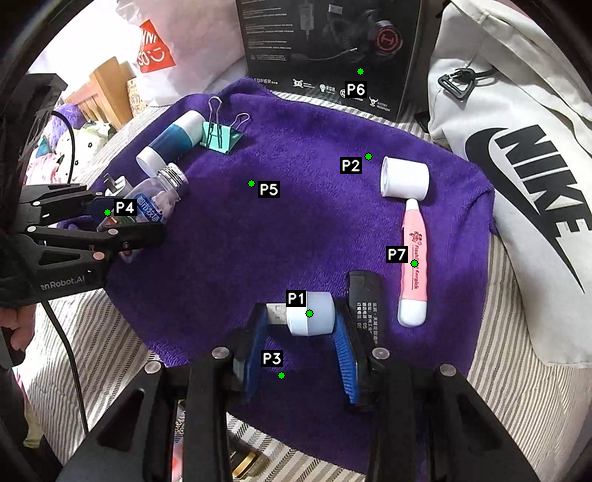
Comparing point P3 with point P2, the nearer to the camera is point P3.
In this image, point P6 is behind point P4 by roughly 47 mm.
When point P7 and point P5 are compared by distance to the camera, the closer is point P7.
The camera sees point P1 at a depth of 105 mm.
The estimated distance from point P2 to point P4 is 219 mm.
